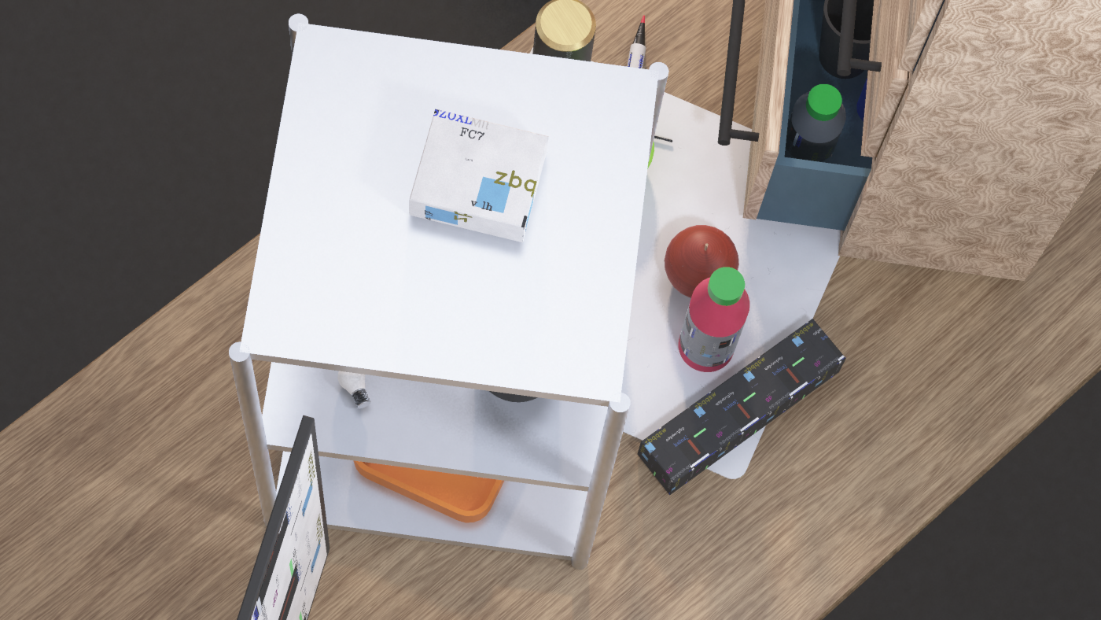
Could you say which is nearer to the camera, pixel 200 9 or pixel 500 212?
pixel 500 212

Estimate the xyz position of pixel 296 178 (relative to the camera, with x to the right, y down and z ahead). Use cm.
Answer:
(-18.1, -9.4, 171.2)

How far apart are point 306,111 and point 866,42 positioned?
622 mm

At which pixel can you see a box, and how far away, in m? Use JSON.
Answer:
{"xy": [741, 406], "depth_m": 2.083}

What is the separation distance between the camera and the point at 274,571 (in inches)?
65.12

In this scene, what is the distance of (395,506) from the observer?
206.1cm

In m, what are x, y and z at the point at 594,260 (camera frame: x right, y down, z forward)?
(0.032, -0.035, 1.702)

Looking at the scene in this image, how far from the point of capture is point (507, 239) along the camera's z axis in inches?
67.08

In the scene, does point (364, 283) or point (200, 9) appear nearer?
point (364, 283)

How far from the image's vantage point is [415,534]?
2053 mm

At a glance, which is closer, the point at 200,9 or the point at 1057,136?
the point at 1057,136

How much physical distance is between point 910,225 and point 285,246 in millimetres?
647

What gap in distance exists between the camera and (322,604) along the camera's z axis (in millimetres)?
2041

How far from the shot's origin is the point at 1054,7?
171.6 cm

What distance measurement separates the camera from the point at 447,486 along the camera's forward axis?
206.6 cm

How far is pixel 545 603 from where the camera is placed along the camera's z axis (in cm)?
205.2

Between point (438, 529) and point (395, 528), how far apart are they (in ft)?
0.122

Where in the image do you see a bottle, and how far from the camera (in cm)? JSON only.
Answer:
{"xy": [815, 124], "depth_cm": 211.9}

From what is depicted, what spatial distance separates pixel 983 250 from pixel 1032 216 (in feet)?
0.288
